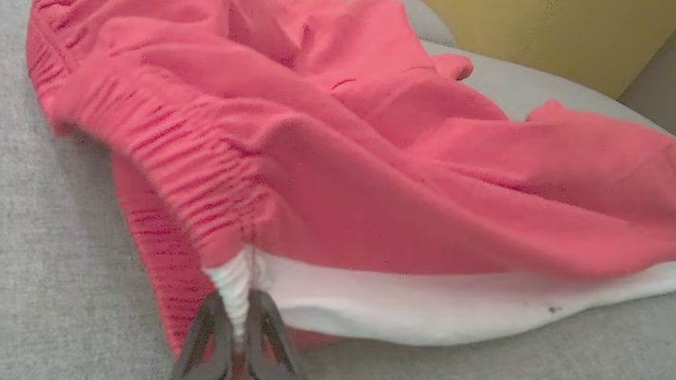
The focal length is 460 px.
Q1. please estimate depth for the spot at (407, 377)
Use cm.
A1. That's 13.1 centimeters.

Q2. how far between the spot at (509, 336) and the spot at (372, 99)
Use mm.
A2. The distance is about 115 millimeters.

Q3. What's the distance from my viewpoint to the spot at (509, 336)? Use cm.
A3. Approximately 16.5 centimeters.

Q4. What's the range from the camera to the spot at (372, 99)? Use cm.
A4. Looks like 22.2 centimeters.

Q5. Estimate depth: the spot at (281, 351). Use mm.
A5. The camera is 84 millimeters from the spot at (281, 351).

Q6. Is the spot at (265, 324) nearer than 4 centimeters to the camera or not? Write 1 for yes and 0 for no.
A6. 0

